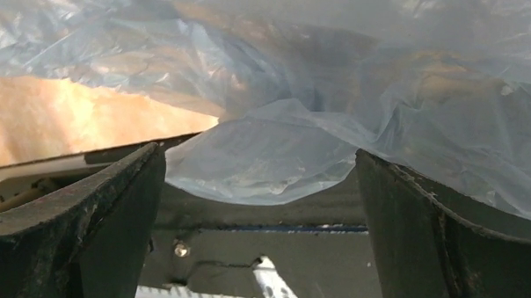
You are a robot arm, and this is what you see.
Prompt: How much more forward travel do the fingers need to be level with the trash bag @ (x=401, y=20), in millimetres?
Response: 47

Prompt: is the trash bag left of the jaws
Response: no

